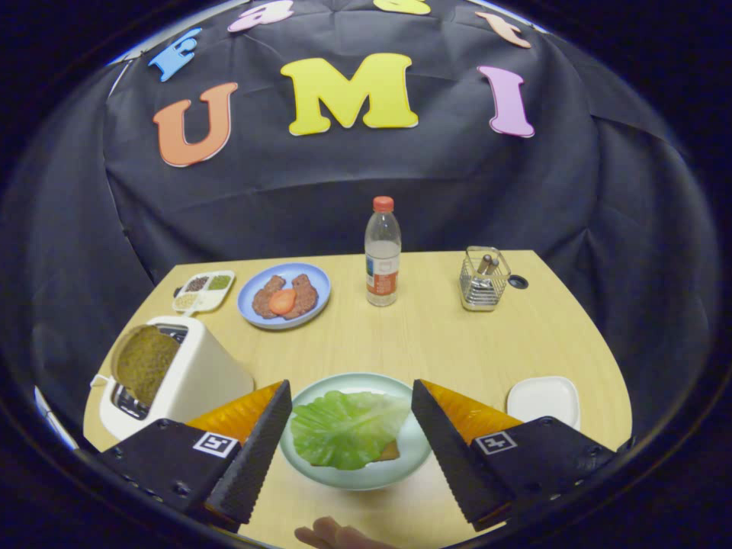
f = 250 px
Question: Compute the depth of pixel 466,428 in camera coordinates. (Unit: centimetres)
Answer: 7.9 centimetres

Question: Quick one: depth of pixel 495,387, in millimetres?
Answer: 298 millimetres

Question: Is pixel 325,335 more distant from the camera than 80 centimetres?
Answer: nope

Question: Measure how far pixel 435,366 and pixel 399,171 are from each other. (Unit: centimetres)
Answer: 57.5 centimetres

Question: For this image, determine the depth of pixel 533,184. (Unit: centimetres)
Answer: 63.0 centimetres

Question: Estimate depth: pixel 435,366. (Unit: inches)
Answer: 13.7 inches

